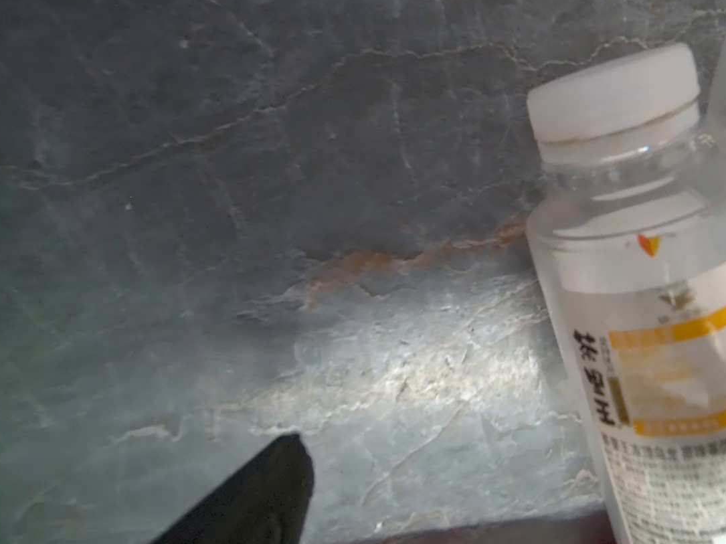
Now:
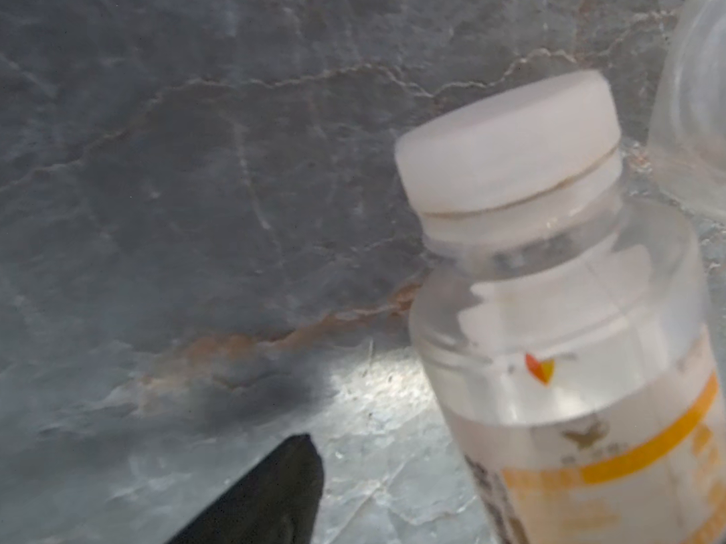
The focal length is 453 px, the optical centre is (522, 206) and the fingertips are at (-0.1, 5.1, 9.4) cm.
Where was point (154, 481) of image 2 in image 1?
[309, 367]
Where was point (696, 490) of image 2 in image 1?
out of view
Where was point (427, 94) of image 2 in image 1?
[532, 68]
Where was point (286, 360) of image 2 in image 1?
[413, 276]
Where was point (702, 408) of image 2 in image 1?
out of view
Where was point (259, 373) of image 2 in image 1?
[393, 285]
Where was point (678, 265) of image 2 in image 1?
out of view
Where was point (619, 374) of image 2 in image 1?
[703, 254]
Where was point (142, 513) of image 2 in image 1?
[299, 392]
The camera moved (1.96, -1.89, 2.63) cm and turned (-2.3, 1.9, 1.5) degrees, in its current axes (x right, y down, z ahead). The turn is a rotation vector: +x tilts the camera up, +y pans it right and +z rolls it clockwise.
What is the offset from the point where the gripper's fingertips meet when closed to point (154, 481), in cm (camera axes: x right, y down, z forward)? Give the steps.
In image 1: (309, 367)
Lens distortion: small
With the camera's turn undone = (309, 367) rotated by (2.3, -1.9, -1.5) degrees = (298, 355)
Shift in x = 298 - 154 = 144 px
Pixels from centre = 298 - 522 = -224 px
Depth = (focal length * move right - pixels from centre * move ahead) / shift = (453 * 1.96 - (-224) * 2.63) / 144 = (887.88 - (-589.12)) / 144 = 1477 / 144 = 10.3 cm
Right of the camera ≈ -8.4 cm
Down from the camera ≈ 5.9 cm
Offset = (right, down, depth) - fingertips = (-8.4, 5.9, 10.3) - (-0.1, 5.1, 9.4) = (-8.3, 0.8, 0.9) cm
If I closed now, would that point be between the fingertips? no
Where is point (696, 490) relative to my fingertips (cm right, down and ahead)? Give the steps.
In image 1: out of view, so can't triangulate
Depth by eye ≈ 7.7 cm
Right of the camera ≈ 2.9 cm
Down from the camera ≈ 4.5 cm
Offset = (right, down, depth) - fingertips = (2.9, 4.5, 7.7) - (-0.1, 5.1, 9.4) = (3.0, -0.6, -1.7) cm
If I closed now, would that point be between the fingertips? maybe
